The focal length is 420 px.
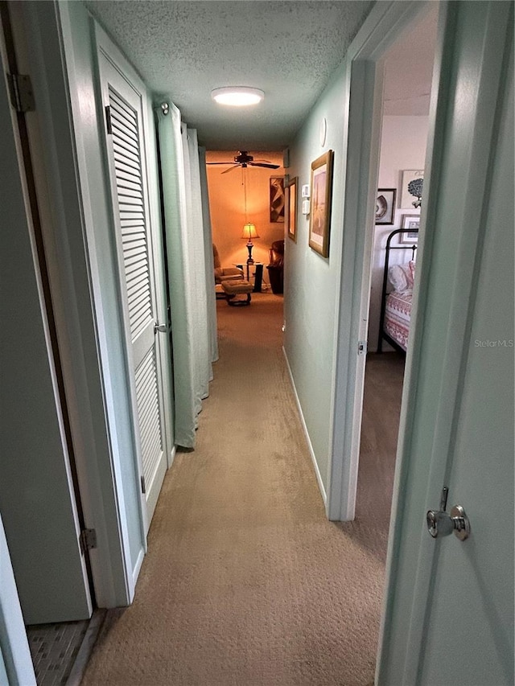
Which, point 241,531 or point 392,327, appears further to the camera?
point 392,327

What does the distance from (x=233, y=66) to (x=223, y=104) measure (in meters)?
0.57

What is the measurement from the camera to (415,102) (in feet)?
11.0

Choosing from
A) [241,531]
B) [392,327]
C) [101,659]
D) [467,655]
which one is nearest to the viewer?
[467,655]

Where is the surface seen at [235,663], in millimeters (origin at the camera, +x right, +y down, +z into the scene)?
(-77, 1116, 1447)

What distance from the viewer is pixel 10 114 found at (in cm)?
109

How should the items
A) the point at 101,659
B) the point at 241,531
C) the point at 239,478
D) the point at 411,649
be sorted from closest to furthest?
the point at 411,649, the point at 101,659, the point at 241,531, the point at 239,478

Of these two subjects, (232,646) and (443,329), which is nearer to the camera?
(443,329)

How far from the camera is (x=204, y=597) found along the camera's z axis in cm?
170

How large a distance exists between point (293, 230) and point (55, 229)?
264 centimetres

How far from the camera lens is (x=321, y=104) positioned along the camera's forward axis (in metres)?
2.21

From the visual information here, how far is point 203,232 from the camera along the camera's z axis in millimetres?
3744

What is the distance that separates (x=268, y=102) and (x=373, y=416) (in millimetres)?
2245

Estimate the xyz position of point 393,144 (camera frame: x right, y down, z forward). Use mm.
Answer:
(1358, -1978, 4133)

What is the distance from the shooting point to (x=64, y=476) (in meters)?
1.40

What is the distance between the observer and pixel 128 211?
5.82ft

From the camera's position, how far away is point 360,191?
5.45ft

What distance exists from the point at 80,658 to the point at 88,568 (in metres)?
0.28

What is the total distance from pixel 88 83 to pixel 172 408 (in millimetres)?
1869

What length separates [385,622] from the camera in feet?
3.97

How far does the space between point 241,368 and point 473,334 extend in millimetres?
3441

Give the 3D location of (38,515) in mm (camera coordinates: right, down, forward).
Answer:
(-760, 600, 1439)
